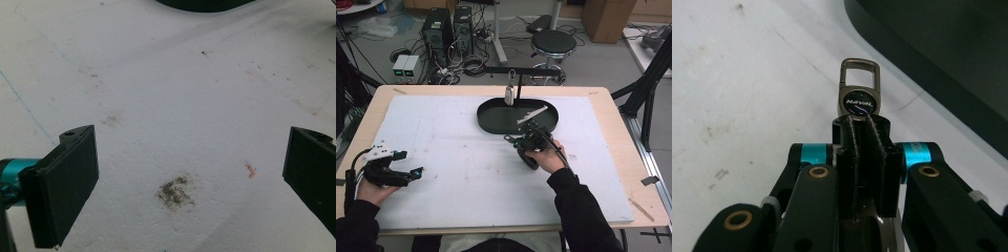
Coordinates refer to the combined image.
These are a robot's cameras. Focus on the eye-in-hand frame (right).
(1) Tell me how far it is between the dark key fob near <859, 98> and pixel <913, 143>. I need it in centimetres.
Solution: 4.1 centimetres
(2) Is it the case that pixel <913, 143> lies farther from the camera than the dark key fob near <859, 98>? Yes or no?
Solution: no
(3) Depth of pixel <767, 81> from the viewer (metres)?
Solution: 0.174 metres
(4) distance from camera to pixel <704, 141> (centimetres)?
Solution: 15.9 centimetres
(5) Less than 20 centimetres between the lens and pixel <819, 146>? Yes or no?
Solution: yes
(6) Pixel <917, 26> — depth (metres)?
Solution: 0.185 metres
